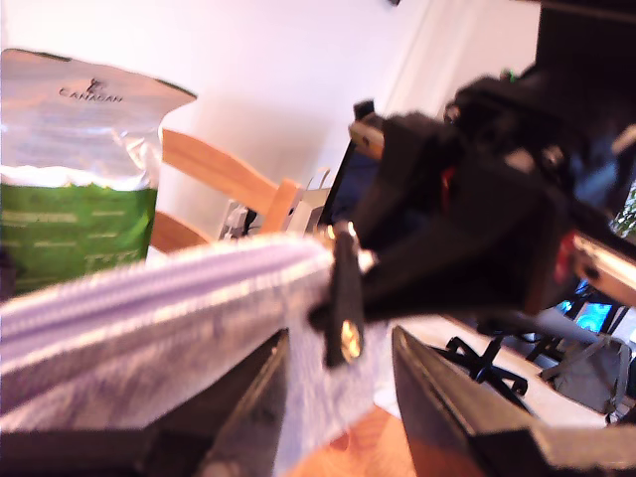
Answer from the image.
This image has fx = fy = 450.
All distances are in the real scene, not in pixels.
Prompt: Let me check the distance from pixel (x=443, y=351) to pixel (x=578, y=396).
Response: 94 centimetres

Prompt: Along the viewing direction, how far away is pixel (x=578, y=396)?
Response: 269 centimetres

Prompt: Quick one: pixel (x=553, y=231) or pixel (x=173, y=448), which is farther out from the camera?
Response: pixel (x=553, y=231)

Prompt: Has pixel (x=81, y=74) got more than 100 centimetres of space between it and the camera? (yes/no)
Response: no

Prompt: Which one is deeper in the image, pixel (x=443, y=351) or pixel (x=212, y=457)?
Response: pixel (x=443, y=351)

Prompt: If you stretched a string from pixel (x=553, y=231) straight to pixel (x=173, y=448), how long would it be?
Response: 13 centimetres

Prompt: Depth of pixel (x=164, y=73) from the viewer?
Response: 95 centimetres

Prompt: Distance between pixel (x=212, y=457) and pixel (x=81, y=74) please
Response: 44 centimetres

